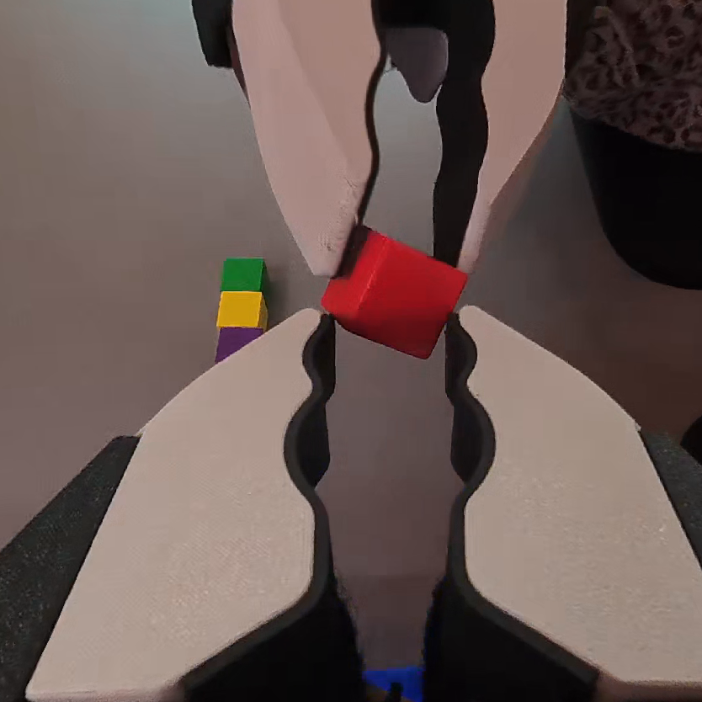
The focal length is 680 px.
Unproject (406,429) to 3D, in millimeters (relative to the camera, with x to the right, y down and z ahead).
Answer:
(27, 39, 321)

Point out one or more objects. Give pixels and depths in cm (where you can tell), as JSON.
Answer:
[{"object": "small red cube", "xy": [392, 304], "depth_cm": 13.4}, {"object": "smooth grey table", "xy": [3, 98], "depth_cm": 43.7}, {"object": "green cube", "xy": [243, 273], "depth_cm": 34.2}, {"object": "purple cube", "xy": [232, 343]}]

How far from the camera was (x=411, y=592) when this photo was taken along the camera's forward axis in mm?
285

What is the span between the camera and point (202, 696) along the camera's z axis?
0.210 feet

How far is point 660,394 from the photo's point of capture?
322mm

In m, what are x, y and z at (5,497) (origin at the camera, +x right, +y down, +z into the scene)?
(-0.154, 0.067, 0.314)

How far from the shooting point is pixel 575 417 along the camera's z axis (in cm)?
9.5

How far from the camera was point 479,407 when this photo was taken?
3.84 inches

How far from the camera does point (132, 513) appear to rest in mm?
83

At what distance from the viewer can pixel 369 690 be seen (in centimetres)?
25.0

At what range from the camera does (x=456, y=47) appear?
15.4 cm
